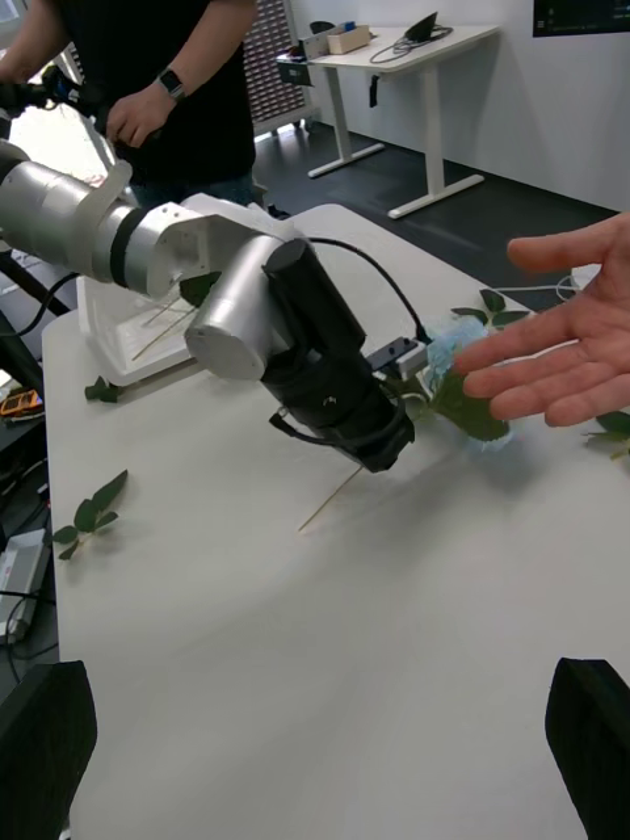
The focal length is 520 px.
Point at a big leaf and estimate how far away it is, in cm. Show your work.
Location: (101, 500)
Endpoints: (95, 507), (128, 473)
Size in the image = sqrt((128 - 95)**2 + (507 - 473)**2) = 47 px
Actual size ~ 6.0 cm
Depth = focal length * actual size / size in the image = 520 * 6.0 / 47 = 66.4 cm
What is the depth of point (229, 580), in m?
0.542
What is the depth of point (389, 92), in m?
3.341
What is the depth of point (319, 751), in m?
0.407
